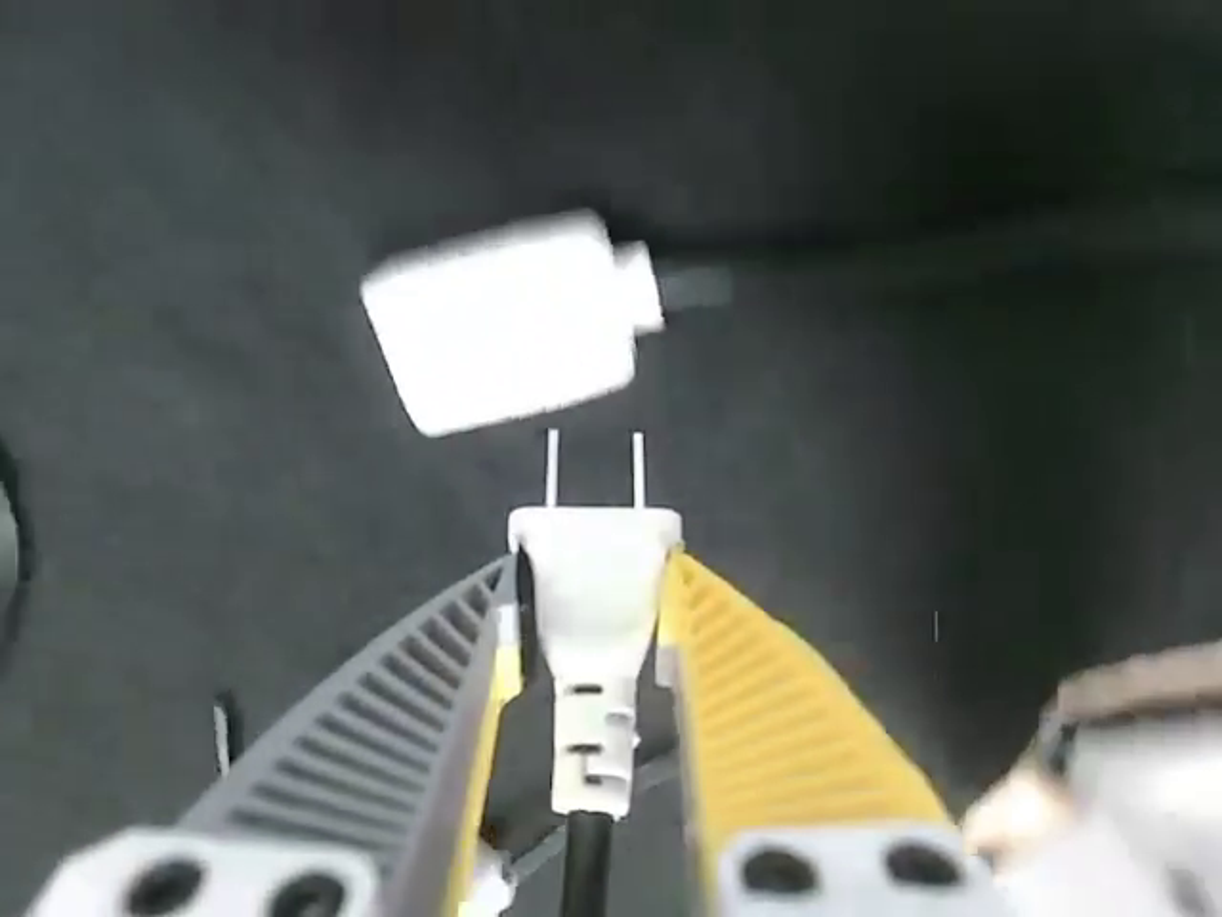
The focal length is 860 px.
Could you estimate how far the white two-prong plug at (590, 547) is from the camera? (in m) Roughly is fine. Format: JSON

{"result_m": 0.13}

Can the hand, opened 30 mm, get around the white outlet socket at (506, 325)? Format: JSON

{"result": false}

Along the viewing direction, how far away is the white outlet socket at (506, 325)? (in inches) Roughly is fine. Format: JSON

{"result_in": 7}

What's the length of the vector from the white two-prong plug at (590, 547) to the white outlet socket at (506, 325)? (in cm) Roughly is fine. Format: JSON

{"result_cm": 7}

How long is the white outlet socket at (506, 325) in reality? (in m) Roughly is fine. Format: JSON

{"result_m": 0.06}

